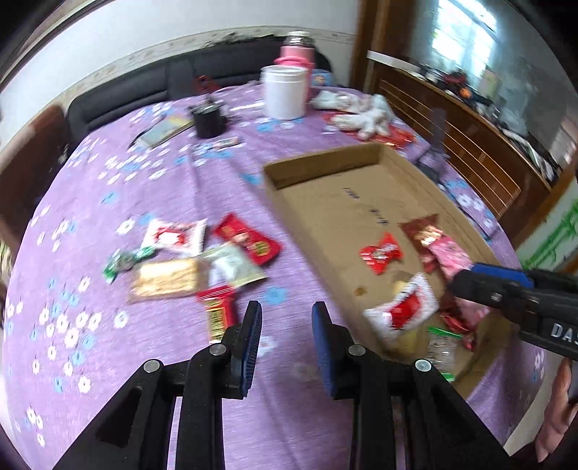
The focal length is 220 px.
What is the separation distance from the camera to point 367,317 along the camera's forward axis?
0.526 feet

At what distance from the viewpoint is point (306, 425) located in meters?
0.13

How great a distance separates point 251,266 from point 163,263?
0.09m

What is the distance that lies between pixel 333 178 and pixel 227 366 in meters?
0.27

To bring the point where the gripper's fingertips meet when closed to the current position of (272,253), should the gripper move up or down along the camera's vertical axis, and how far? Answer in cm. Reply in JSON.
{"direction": "up", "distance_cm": 3.1}

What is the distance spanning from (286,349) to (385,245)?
0.13 m

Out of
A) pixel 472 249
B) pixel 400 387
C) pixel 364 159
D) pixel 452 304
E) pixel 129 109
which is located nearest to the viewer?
pixel 400 387

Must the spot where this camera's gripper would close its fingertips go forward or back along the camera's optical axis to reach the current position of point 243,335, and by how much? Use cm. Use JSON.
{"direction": "back", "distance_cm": 4.2}

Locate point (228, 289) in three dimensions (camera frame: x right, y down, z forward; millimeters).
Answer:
(-48, 34, 180)

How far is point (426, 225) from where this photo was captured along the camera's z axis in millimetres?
211

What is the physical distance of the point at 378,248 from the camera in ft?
0.68

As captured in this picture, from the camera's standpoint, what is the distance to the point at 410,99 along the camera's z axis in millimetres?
798

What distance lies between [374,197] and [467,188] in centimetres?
21.2

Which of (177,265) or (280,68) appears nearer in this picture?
(177,265)

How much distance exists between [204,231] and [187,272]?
0.182 feet

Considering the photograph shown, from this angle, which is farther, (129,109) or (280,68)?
(129,109)

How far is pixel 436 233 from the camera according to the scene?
7.71 inches

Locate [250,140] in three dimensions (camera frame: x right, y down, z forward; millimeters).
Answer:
(-57, -177, 328)

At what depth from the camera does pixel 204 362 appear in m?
0.07

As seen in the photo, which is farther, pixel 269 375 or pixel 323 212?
pixel 323 212

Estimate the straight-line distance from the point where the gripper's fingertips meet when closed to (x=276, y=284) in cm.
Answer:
7.0

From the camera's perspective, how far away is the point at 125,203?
250 mm

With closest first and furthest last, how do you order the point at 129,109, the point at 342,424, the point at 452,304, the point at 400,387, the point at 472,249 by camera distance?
1. the point at 400,387
2. the point at 342,424
3. the point at 452,304
4. the point at 472,249
5. the point at 129,109

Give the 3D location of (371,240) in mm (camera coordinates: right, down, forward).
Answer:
(93, -9, 228)

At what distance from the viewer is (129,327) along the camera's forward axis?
0.540 feet

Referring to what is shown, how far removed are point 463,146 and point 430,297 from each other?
0.88 meters

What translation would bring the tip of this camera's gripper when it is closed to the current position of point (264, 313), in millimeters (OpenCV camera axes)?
(-18, 21, 55)
